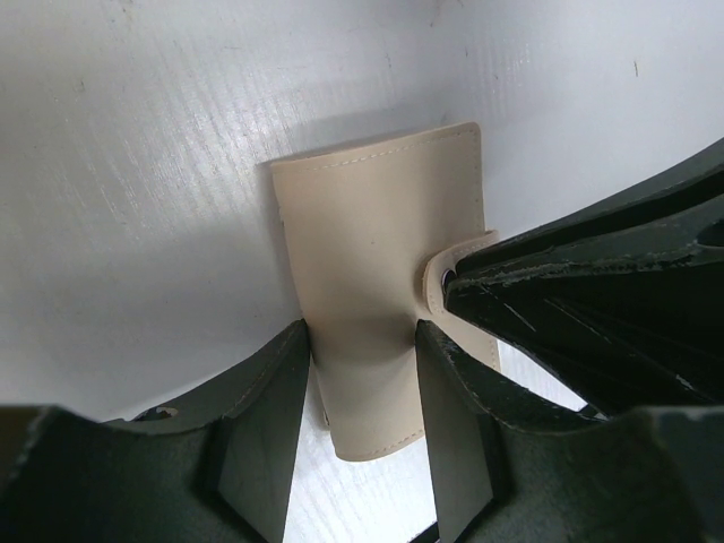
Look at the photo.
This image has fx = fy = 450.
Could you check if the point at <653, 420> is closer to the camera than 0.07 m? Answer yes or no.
Yes
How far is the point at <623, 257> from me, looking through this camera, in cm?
10.0 cm from the camera.
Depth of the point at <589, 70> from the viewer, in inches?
Estimated at 7.4 in.
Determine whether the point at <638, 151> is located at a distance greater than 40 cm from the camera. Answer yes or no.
No
